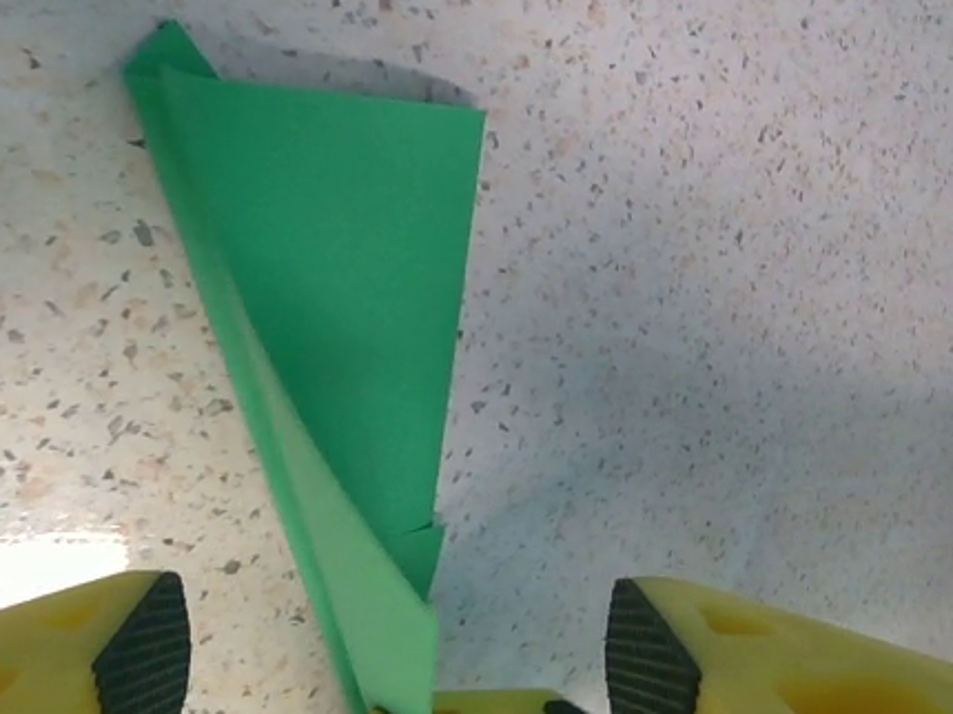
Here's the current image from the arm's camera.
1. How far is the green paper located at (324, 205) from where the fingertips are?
96 mm
